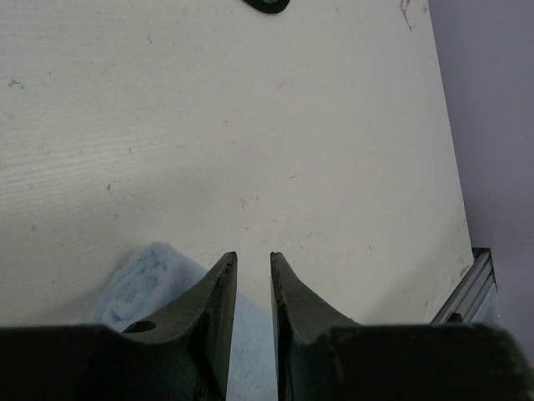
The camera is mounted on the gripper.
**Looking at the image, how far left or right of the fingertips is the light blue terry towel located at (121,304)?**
8.2 centimetres left, more or less.

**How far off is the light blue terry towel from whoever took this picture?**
19.3 centimetres, roughly.

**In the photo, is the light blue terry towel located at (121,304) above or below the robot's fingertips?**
The light blue terry towel located at (121,304) appears below the robot's fingertips in the photo.

